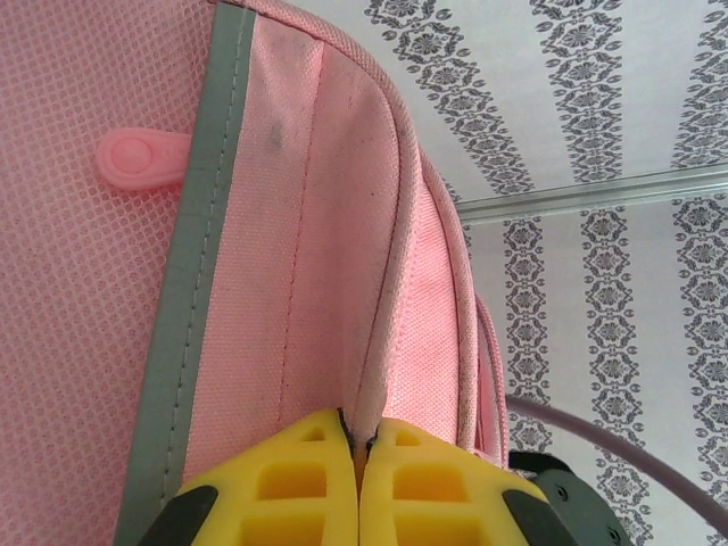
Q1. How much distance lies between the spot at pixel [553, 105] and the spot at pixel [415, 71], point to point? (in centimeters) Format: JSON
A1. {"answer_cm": 18.4}

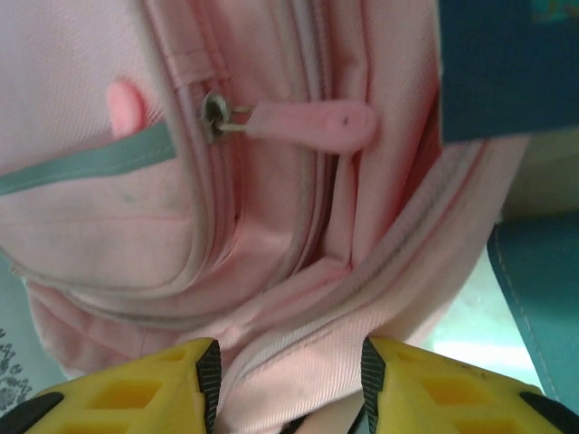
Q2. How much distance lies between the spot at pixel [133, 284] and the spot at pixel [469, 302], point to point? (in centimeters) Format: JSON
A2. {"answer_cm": 12.5}

